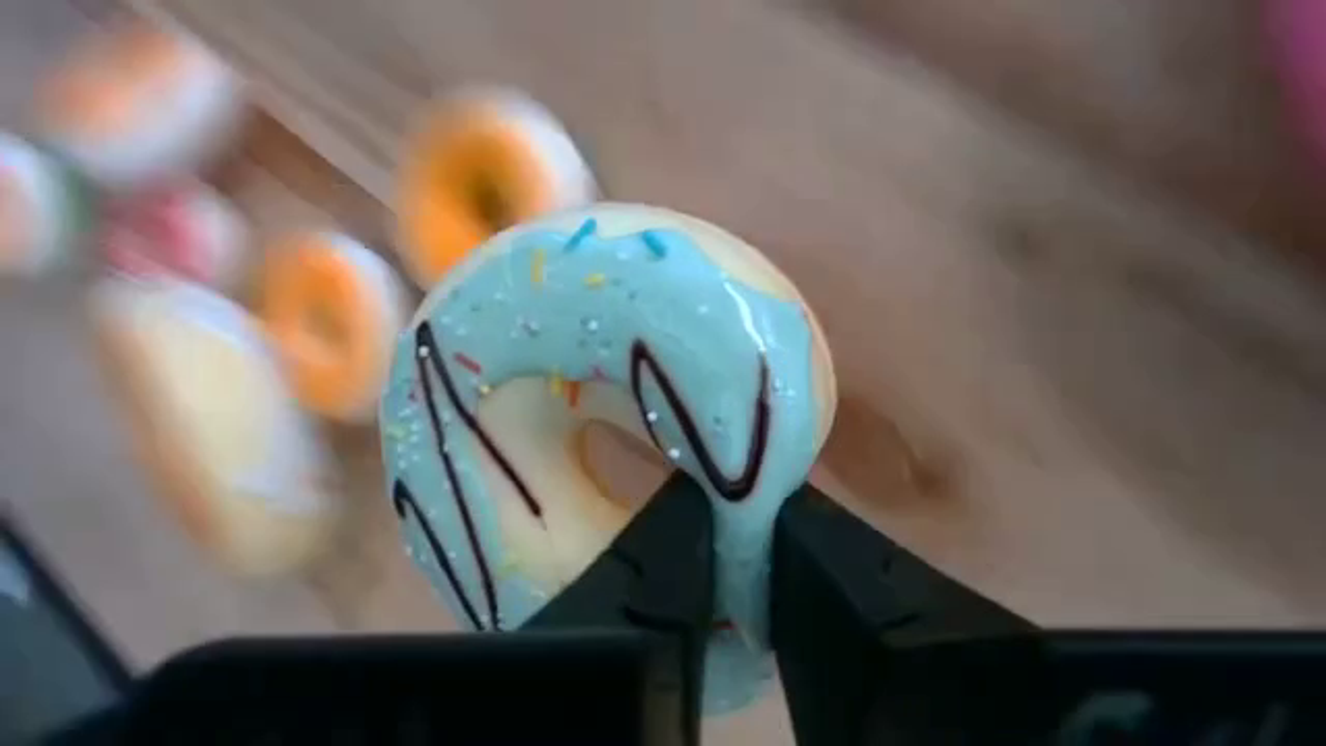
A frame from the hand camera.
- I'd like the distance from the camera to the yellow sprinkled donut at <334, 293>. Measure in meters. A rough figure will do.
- Somewhere near 0.17 meters.
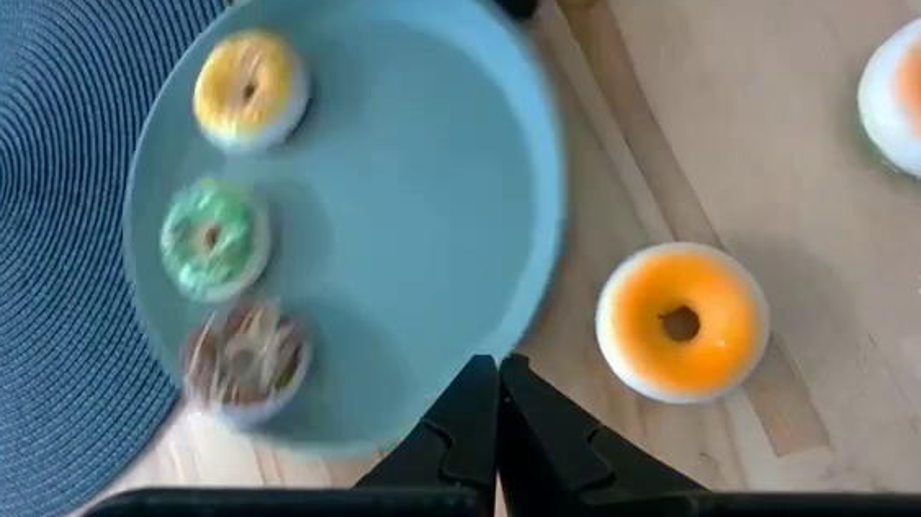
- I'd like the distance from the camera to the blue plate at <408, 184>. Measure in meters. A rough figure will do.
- Somewhere near 0.21 meters.
